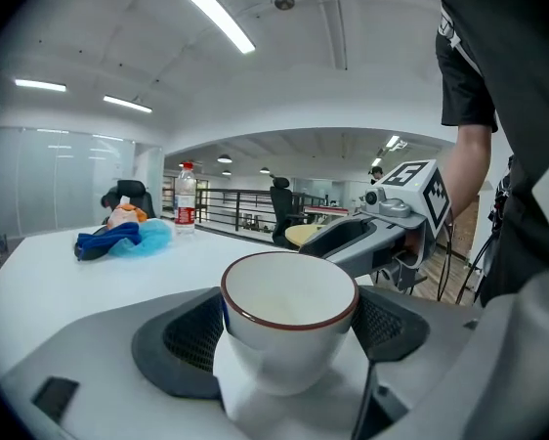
**Along the viewing direction, how far away is the spot at <187, 267> in centimeters? Don't use digits.**
twenty-six centimetres

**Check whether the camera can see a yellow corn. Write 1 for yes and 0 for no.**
0

**Estimate the camera's range to the cup @ <290, 303>. (in centimeters) Don't use digits.**
six centimetres

**which one closer to camera, the spot at <229, 106> or the spot at <177, 127>?**
the spot at <229, 106>

